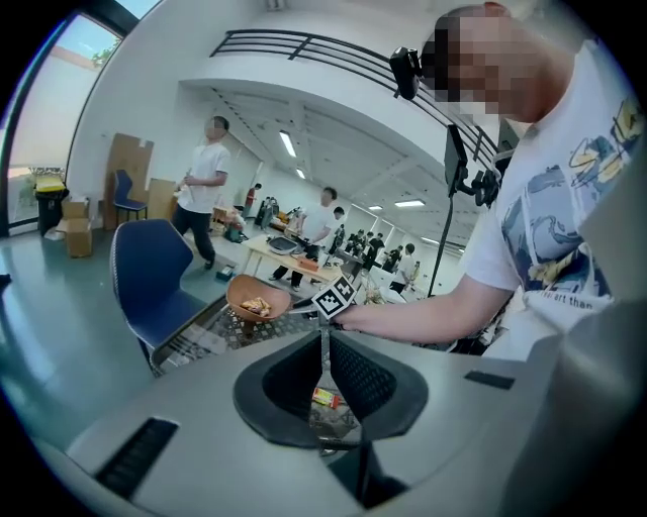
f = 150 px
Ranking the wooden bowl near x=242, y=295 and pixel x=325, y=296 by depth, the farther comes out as the wooden bowl near x=242, y=295.
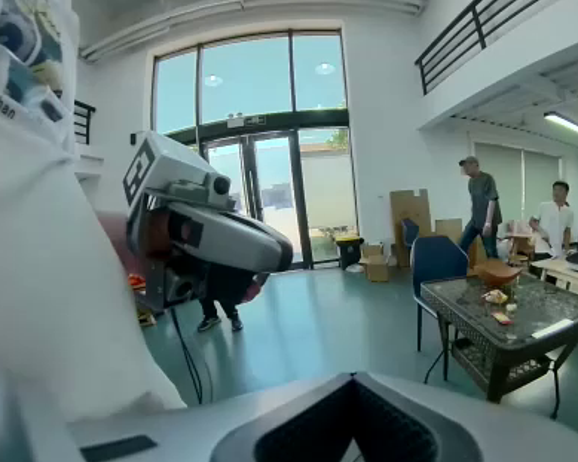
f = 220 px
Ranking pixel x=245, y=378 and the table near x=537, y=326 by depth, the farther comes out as pixel x=245, y=378.
